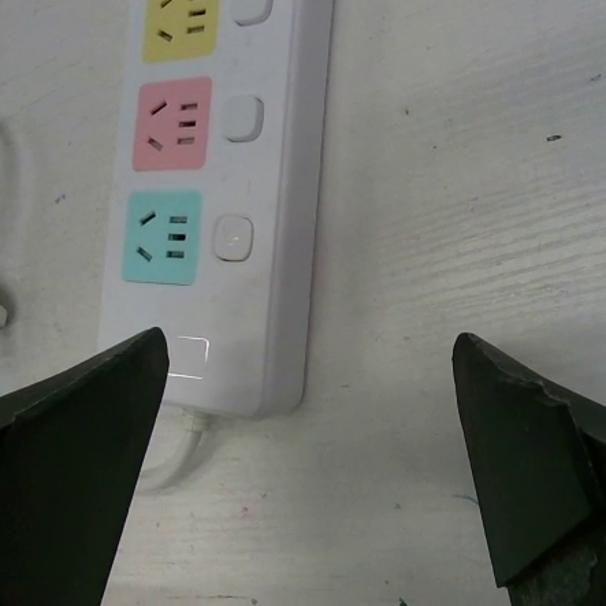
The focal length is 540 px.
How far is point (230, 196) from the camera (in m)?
0.186
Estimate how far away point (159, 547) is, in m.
0.226
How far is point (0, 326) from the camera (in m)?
0.265
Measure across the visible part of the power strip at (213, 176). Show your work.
True size ≈ 8.0 cm
Edge pixels: (115, 169), (318, 185)
Apparent size = √((318 − 115)² + (185 − 169)²) = 204 px
